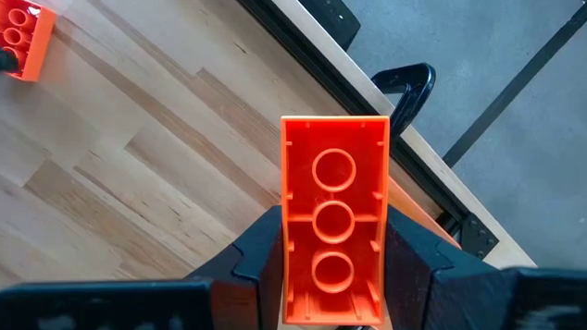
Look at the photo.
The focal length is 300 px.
Question: Report the depth value at the point at x=273, y=196. Roughly is fine. Answer in a sentence.
Answer: From the lens, the point at x=273, y=196 is about 343 millimetres away.

Question: distance camera the point at x=261, y=119
Roughly is fine. Tell me briefly.
Answer: The scene depth at the point at x=261, y=119 is 324 millimetres.

Question: Does the point at x=231, y=303 fall at a range of less than 20 millimetres from the camera? Yes or no?
Answer: No

Question: depth from camera for the point at x=243, y=93
Roughly is fine. Answer in a sentence.
Answer: From the lens, the point at x=243, y=93 is about 316 millimetres away.

Question: Need depth of the point at x=216, y=49 from the camera. Roughly is fine. Tell me briefly.
Answer: The scene depth at the point at x=216, y=49 is 303 millimetres.

Question: Say the depth of the point at x=419, y=32. Roughly is fine. Tell me briefly.
Answer: The point at x=419, y=32 sits 1238 millimetres from the camera.

